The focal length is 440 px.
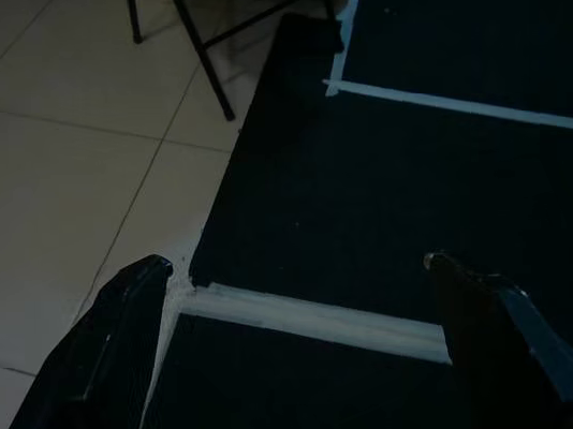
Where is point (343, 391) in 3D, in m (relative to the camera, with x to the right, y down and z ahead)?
(0.095, 0.295, 0.732)

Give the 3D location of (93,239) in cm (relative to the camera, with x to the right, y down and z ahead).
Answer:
(-39.8, 5.2, 88.9)

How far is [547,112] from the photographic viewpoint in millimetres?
1119

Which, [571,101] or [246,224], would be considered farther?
[571,101]

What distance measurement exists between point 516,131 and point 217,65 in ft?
2.555

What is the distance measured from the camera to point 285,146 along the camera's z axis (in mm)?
1021

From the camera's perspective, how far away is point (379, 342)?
779 mm

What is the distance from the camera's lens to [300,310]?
0.807 meters

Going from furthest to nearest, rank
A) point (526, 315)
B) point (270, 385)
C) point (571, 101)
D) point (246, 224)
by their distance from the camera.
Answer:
point (571, 101), point (246, 224), point (270, 385), point (526, 315)

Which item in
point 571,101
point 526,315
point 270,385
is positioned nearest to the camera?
point 526,315

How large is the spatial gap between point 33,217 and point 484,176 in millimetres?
988

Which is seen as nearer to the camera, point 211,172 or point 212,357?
point 212,357

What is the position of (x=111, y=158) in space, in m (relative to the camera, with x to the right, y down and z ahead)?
(-0.409, -0.131, 1.005)

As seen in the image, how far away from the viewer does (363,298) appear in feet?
2.702

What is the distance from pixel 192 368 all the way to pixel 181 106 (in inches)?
25.65

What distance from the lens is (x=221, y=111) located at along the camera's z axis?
1.092m

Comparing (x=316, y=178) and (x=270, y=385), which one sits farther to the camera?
(x=316, y=178)

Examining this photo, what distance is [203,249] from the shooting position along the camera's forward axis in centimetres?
87.3

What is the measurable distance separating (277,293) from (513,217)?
52.5cm

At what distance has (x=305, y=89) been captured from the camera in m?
1.136

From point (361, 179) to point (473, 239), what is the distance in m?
0.260

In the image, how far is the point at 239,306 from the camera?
2.649ft

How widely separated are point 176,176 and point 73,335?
3.068 ft
